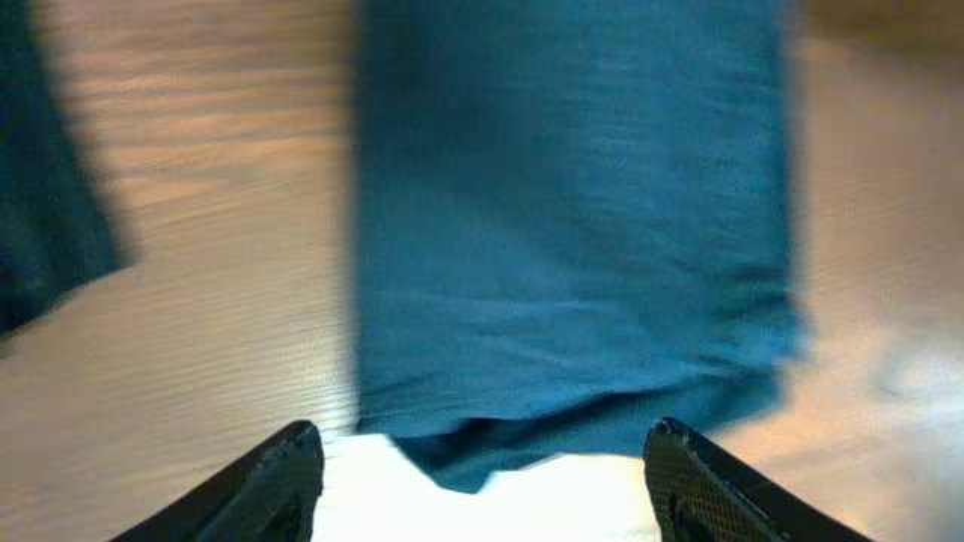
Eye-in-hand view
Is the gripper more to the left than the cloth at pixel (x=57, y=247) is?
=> No.
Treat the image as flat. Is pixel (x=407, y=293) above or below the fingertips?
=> Above.
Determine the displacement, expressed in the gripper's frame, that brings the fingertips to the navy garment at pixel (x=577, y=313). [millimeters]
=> right: 53, down: 71 and forward: 168
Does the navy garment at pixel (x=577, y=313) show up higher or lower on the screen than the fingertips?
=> Higher.
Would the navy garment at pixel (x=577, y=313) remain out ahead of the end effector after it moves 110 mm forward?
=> Yes.
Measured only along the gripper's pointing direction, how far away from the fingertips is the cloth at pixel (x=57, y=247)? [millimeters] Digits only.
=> 135
